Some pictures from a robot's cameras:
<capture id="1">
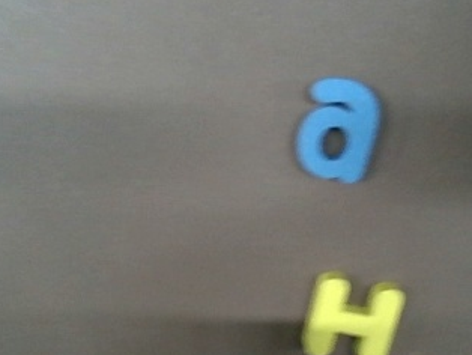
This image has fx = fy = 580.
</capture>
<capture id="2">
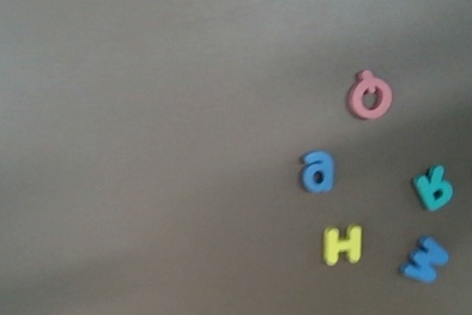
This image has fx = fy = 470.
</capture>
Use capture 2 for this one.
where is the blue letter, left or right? right
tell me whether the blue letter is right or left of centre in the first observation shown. right
